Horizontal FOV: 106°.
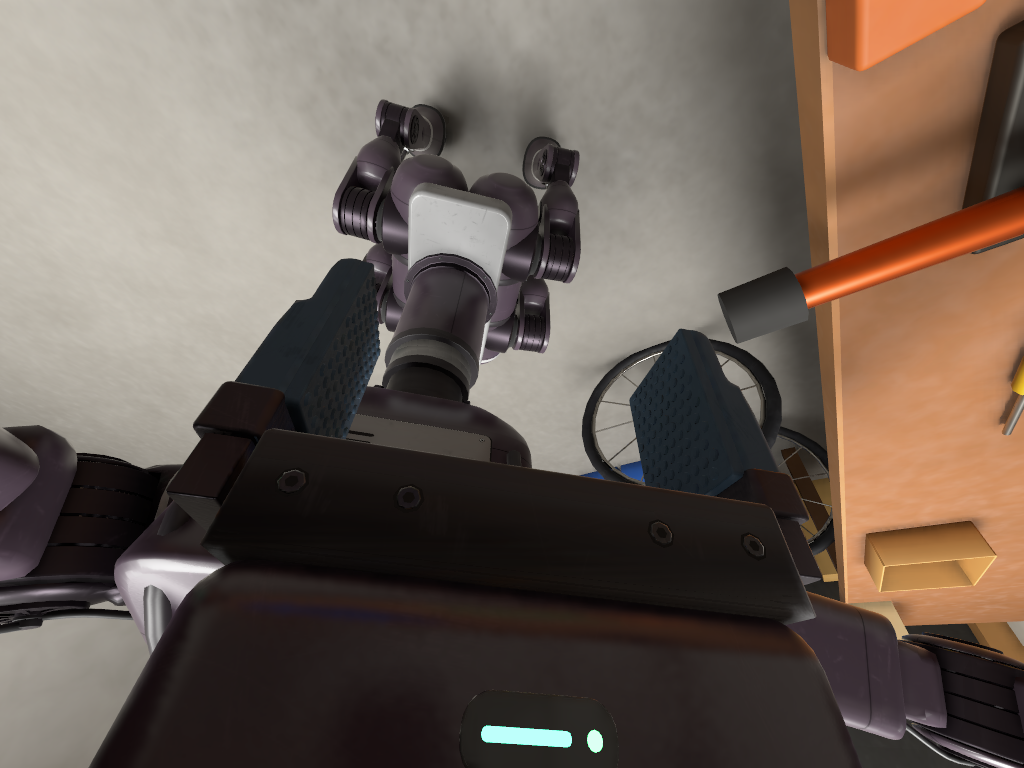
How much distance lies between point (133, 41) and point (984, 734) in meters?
1.962

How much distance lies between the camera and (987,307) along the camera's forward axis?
46.9 cm

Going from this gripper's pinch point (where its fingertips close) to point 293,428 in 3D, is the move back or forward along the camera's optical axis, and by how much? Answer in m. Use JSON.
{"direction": "back", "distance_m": 0.048}

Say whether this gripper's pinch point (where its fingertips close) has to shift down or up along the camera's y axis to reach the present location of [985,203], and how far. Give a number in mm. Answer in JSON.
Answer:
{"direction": "up", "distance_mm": 128}

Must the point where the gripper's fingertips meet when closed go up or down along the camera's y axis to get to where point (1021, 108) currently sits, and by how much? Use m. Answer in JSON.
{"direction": "up", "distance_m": 0.201}

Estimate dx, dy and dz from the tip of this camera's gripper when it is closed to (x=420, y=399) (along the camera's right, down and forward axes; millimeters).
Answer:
(-116, 34, 345)

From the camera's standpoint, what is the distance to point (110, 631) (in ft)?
10.646

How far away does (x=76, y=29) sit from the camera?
0.984 m

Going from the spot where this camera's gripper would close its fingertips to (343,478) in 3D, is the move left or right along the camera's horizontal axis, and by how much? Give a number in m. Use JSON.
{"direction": "left", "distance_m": 0.030}

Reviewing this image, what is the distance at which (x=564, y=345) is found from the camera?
1.712 meters

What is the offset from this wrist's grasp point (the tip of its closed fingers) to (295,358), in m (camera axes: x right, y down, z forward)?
(-0.049, 0.009, -0.049)

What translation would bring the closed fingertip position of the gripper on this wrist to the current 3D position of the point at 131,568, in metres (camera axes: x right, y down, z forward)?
(-0.257, 0.138, 0.126)

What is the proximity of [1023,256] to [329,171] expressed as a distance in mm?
1482

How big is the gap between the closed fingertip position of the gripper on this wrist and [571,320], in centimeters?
151.5

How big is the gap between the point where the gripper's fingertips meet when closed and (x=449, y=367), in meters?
0.478

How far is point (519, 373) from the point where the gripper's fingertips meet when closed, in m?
1.736

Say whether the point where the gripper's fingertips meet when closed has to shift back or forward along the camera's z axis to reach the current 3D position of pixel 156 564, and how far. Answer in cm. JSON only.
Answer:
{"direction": "forward", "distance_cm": 12.4}

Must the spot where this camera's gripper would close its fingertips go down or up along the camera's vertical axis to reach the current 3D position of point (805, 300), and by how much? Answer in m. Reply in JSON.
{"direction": "up", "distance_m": 0.060}

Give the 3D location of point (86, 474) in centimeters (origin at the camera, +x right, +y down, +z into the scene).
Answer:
(-33.1, 7.0, 29.8)

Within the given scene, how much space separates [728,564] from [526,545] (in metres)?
0.035
